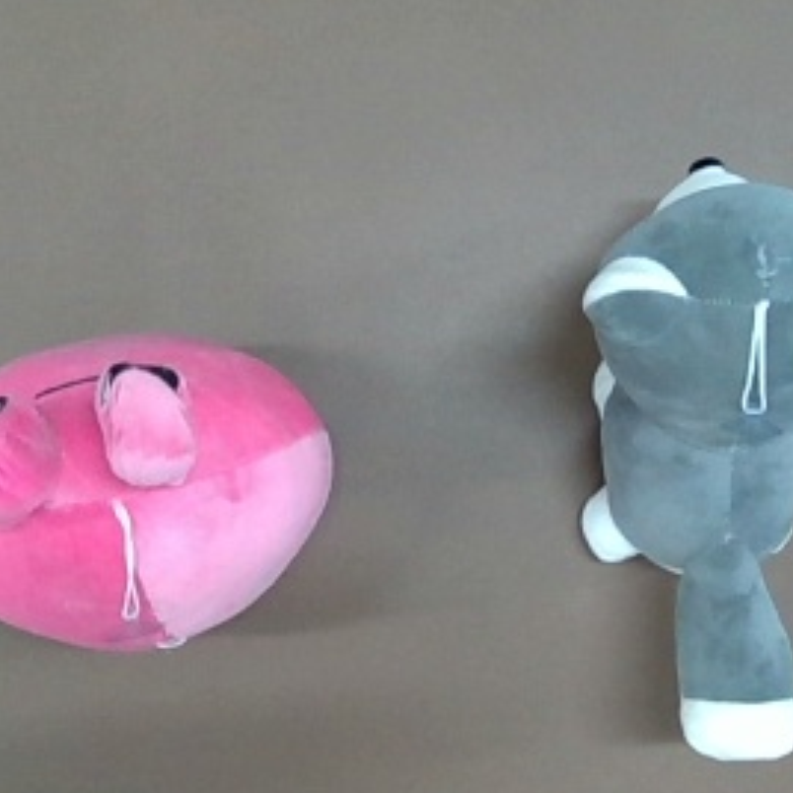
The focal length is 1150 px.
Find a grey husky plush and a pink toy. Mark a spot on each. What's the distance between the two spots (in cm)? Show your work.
Grey husky plush: at (741, 300), depth ≈ 45.5 cm
Pink toy: at (122, 486), depth ≈ 46.2 cm
Gap in the image plane ≈ 25.8 cm
Depth gap = 46.2 - 45.5 = 0.7 cm
Straight-line distance = √(gap in the image plane² + depth gap²) = √(25.8² + 0.7²) = 25.8 cm
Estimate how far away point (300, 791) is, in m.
0.628
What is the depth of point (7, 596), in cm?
50.6
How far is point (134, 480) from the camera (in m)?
0.443
